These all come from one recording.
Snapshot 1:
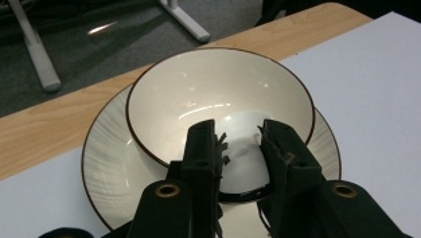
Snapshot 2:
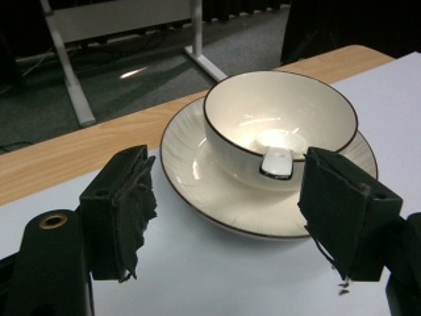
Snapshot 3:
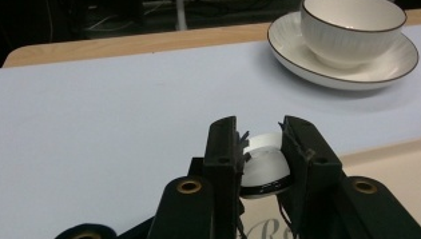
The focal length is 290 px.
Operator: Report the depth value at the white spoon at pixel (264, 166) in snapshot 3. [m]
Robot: 0.094 metres
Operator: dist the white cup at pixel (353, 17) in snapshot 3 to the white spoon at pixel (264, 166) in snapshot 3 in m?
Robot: 0.348 metres
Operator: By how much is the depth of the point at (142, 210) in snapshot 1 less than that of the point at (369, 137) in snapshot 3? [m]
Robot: 0.207 metres
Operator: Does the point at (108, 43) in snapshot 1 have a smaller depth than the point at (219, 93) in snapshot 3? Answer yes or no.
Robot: no
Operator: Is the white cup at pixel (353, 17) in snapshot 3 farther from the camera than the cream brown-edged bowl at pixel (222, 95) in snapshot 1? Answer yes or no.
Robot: yes
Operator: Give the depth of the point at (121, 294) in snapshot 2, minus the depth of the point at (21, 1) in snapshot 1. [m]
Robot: -1.468 metres
